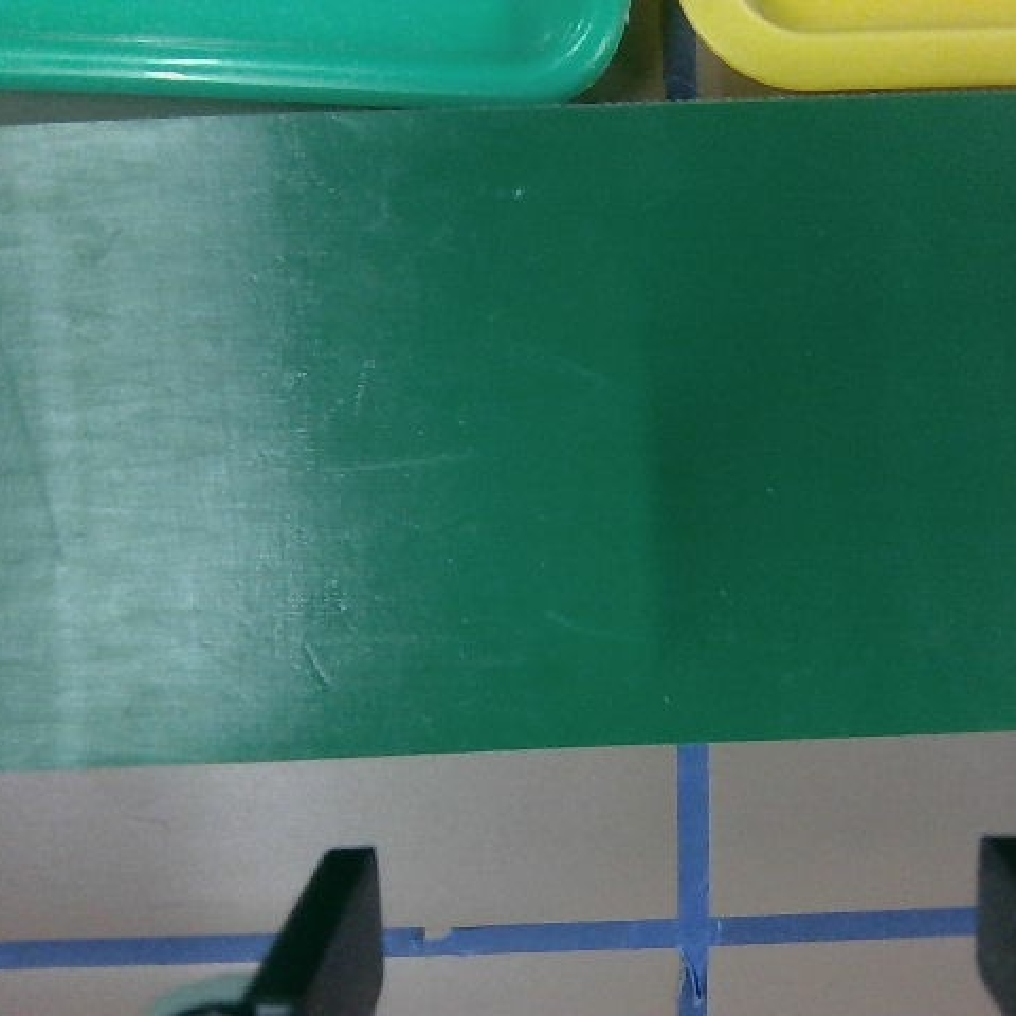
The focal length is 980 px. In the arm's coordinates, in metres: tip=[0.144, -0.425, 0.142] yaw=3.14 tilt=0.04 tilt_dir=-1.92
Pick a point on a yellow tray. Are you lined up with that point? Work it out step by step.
Yellow tray: at (794, 43)
Where the gripper would land: (644, 723)
Gap right in the picture ≈ 0.045 m
Gap up in the picture ≈ 0.170 m
Picture right, in the arm's axes = (cos(yaw), sin(yaw)) = (cos(3.14), sin(3.14)) = (-1.000, 0.002)
Picture up, in the arm's axes = (-sin(yaw), cos(yaw)) = (-0.002, -1.000)
Move = gap right × picture right + gap up × picture up = 0.045 × (-1.000, 0.002) + 0.170 × (-0.002, -1.000) = (-0.045, -0.170) m
Goal = tip + move = (0.144, -0.425) + (-0.045, -0.170) = (0.099, -0.595) m
Distance to move = √((-0.045)² + (-0.170)²) = 0.176 m
Lined up (within 0.02 m)? 0.176 ≥ 0.02, so no
